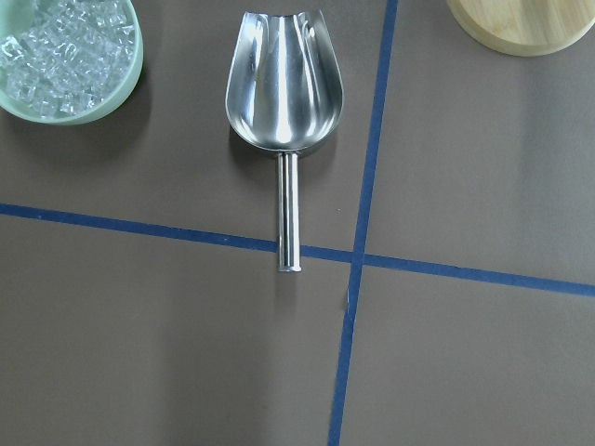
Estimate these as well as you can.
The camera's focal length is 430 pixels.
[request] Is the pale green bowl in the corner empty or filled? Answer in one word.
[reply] Filled
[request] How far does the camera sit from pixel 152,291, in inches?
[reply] Around 14.9 inches.
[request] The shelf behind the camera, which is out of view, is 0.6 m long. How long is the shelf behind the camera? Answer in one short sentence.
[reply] The shelf is 0.6 m long.
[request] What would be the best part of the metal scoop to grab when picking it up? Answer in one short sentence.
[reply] Grip it by its straight, narrow handle.
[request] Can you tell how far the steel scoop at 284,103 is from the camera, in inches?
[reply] Around 14.4 inches.
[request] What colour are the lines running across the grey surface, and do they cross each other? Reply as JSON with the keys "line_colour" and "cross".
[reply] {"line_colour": "blue", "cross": true}
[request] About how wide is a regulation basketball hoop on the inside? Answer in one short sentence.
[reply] A regulation basketball hoop is about 46 cm (18 inches) across on the inside.
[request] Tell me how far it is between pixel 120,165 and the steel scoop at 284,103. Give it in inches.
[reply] Around 6.2 inches.
